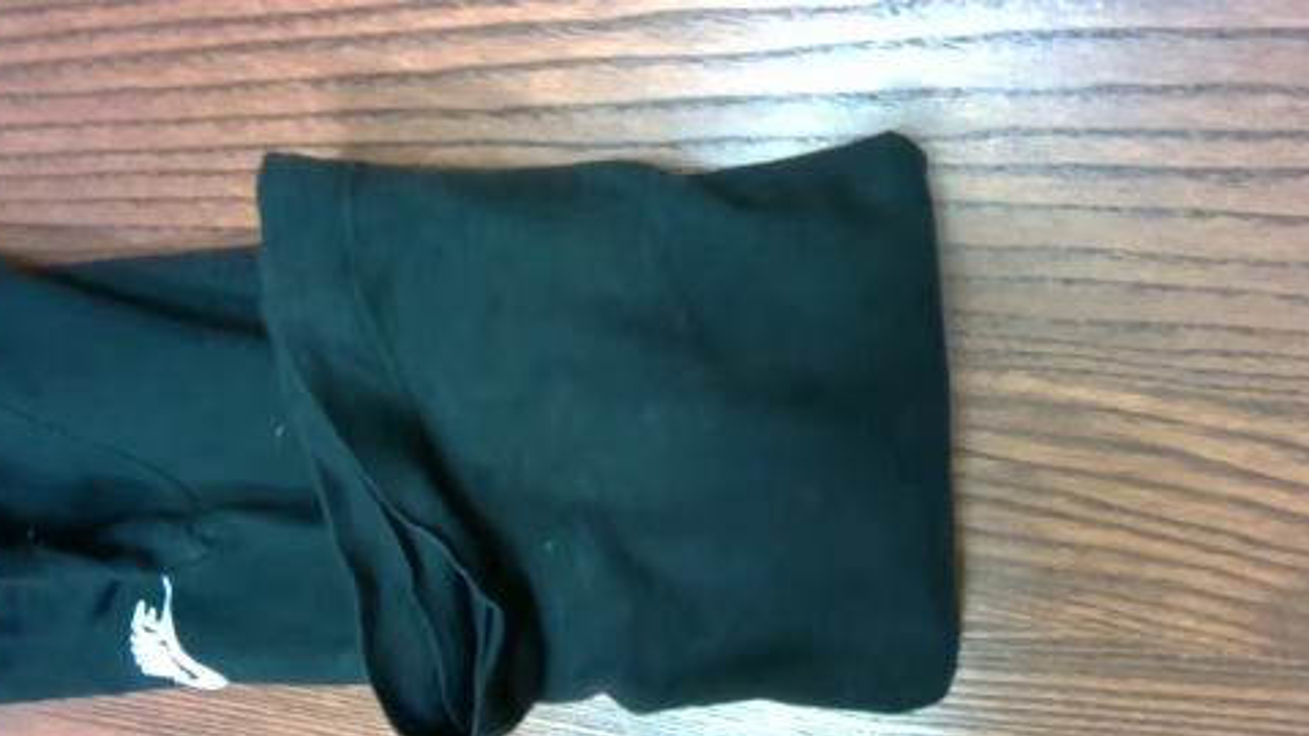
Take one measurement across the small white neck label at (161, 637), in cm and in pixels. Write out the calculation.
Real span ≈ 3.2 cm
Endpoints: (140, 600), (189, 685)
Span in pixels = sqrt((189 - 140)^2 + (685 - 600)^2) = 98 px
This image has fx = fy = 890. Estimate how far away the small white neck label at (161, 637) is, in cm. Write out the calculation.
Distance from the camera = focal length * real span / span in pixels = 890 * 3.2 / 98 = 29.1 cm
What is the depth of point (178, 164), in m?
0.24
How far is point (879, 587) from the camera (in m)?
0.25
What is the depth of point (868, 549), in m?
0.25
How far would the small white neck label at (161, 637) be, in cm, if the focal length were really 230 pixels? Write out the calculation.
Distance from the camera = focal length * real span / span in pixels = 230 * 3.2 / 98 = 7.5 cm
